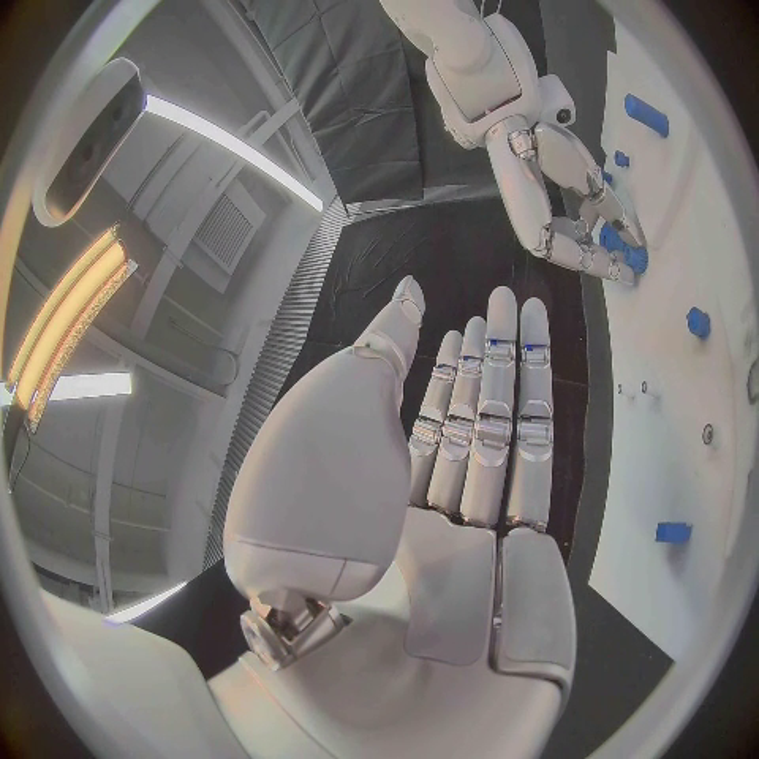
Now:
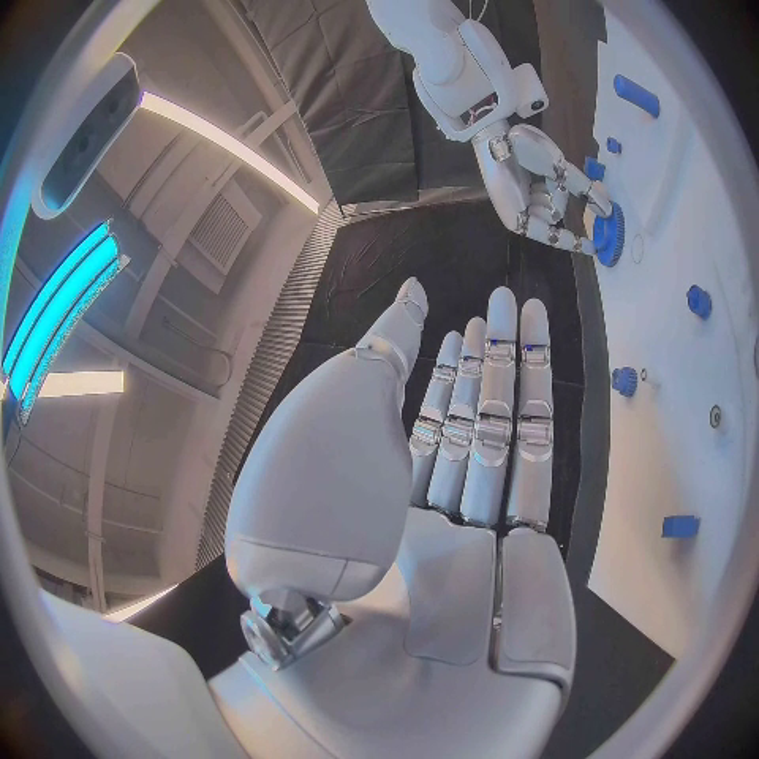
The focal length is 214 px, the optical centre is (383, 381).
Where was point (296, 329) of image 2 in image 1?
[302, 328]
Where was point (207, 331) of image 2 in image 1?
[213, 330]
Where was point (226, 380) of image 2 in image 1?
[233, 379]
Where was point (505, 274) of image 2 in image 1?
[505, 273]
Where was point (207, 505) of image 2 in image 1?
[215, 502]
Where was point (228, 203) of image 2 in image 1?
[232, 202]
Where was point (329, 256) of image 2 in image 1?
[334, 255]
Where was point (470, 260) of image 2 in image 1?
[475, 259]
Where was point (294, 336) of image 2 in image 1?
[301, 334]
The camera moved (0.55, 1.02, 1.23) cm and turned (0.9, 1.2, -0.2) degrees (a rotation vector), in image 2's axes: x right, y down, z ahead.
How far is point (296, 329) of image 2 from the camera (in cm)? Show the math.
Same point in image 1: (302, 328)
Lens distortion: too large to triangulate
Estimated depth ≈ 127.3 cm
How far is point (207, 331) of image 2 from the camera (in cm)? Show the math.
Same point in image 1: (213, 330)
Lens distortion: too large to triangulate
Estimated depth ≈ 144.3 cm
